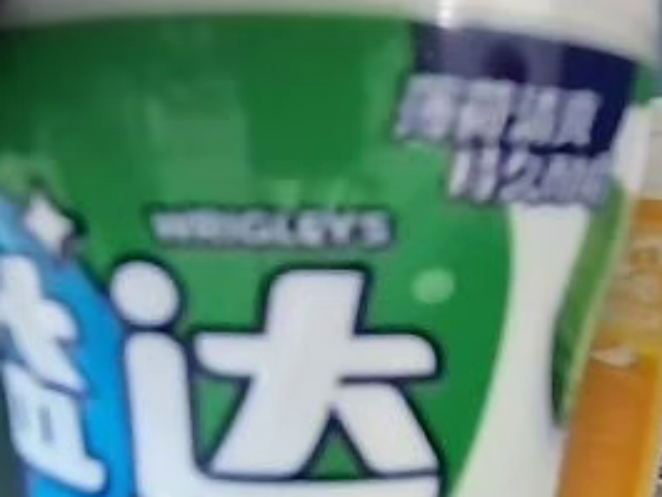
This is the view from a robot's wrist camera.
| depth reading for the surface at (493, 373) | 2.3 inches |
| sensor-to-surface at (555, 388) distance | 2.5 inches |
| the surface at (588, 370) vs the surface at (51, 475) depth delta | 3.2 inches |
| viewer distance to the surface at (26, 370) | 2.4 inches |
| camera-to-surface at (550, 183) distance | 2.2 inches |
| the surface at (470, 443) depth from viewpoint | 2.3 inches |
